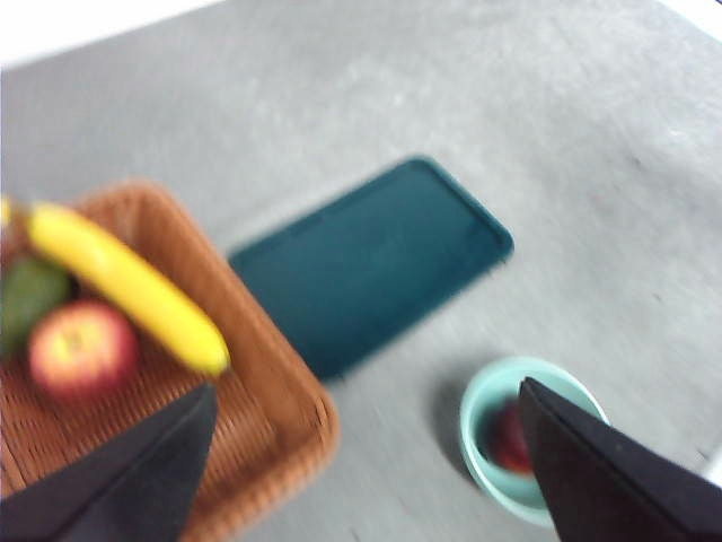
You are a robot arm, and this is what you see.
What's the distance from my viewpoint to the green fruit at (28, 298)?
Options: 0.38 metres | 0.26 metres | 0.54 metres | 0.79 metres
0.38 metres
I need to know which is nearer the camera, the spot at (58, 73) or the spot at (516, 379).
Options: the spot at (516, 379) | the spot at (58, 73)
the spot at (516, 379)
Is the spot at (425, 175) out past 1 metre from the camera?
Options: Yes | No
No
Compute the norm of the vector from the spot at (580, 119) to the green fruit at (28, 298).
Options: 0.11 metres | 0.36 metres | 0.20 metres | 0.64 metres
0.64 metres
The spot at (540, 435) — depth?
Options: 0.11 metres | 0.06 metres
0.11 metres
